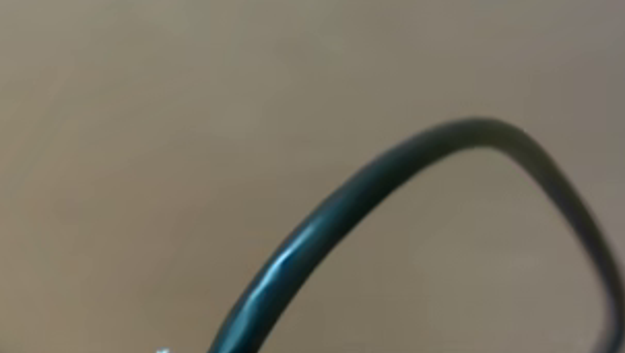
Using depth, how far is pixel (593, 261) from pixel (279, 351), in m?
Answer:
0.304
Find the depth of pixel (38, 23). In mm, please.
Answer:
474
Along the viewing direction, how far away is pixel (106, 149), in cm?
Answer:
53.8
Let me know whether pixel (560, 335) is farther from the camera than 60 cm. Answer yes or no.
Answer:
no
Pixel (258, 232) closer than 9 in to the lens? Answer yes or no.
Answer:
no
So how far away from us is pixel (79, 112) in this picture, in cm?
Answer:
52.1
